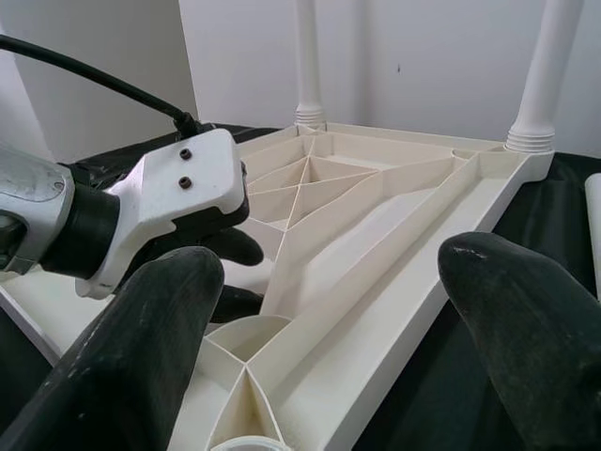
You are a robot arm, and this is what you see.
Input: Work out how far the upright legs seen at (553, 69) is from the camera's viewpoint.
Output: about 36.9 cm
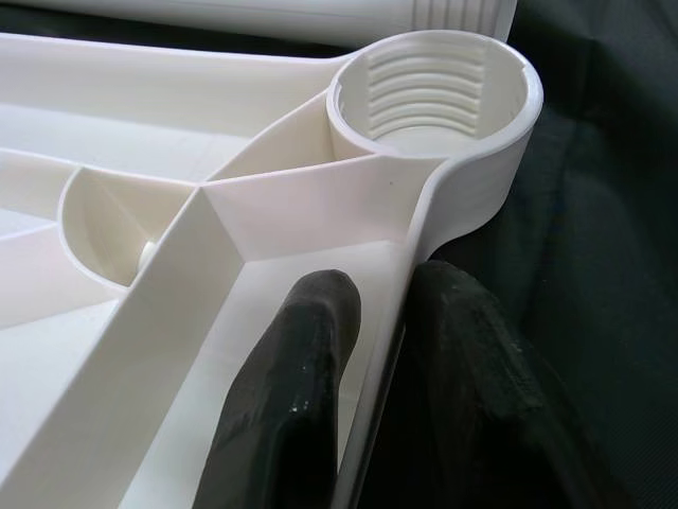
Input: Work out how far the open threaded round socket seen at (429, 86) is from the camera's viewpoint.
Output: about 13.3 cm
